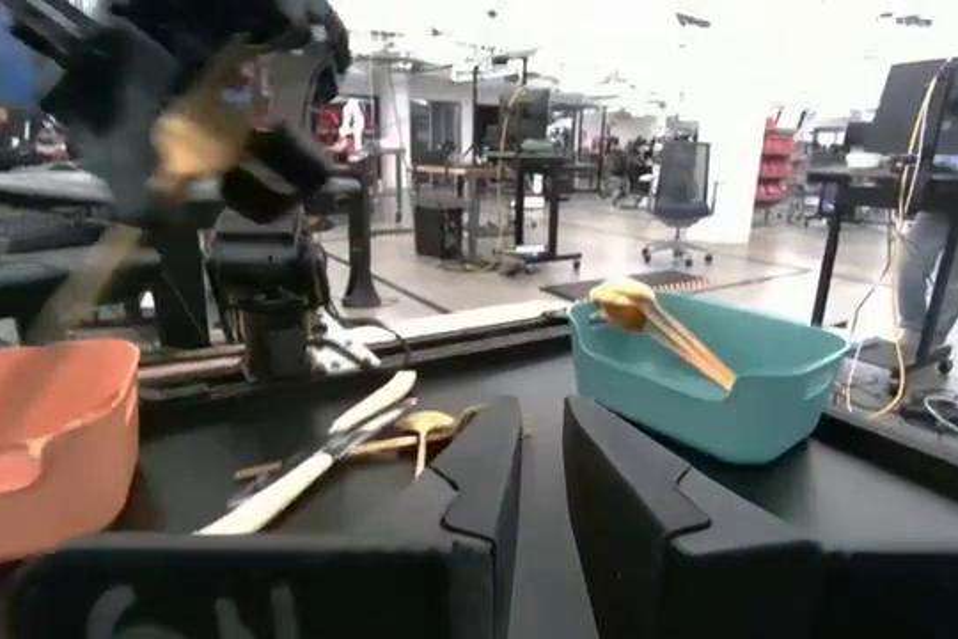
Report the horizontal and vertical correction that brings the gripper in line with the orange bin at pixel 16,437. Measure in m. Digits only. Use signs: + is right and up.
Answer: (-0.334, -0.155)
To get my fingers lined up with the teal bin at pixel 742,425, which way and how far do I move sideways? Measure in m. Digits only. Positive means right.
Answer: +0.165
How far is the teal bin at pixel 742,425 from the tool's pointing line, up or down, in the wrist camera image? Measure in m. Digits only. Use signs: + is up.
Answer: -0.151
